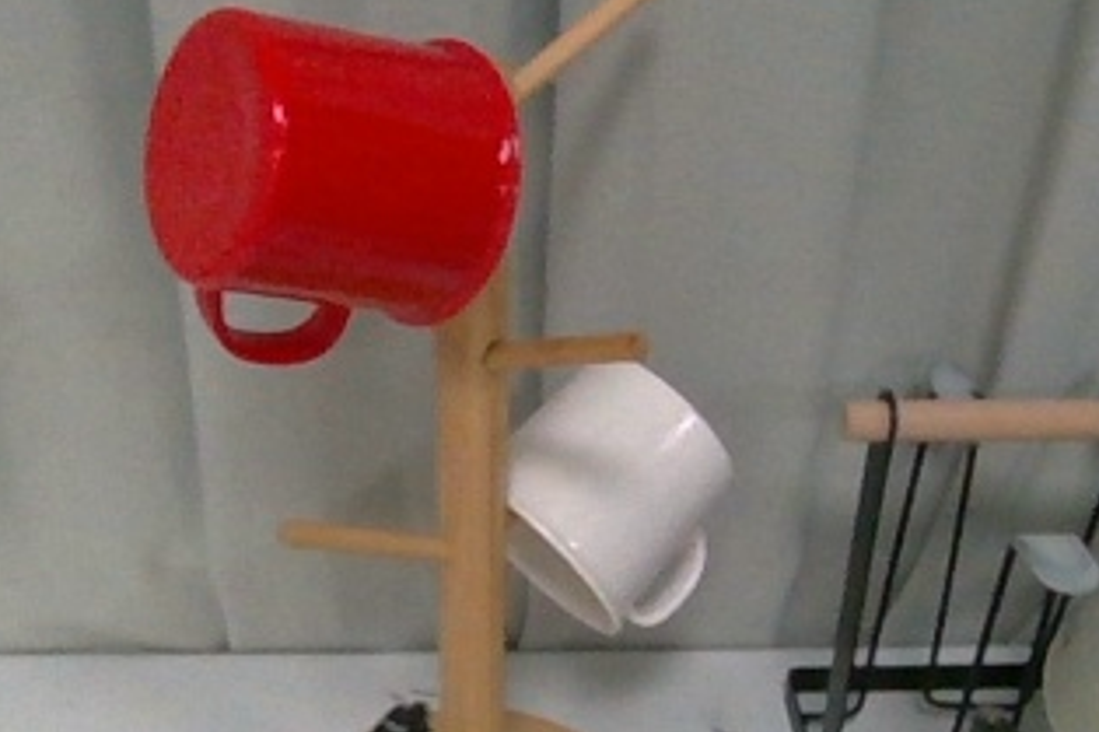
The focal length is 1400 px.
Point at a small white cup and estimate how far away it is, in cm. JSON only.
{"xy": [617, 464], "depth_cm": 44.2}
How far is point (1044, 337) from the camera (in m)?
0.501
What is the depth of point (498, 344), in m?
0.390
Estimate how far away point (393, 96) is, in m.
0.325
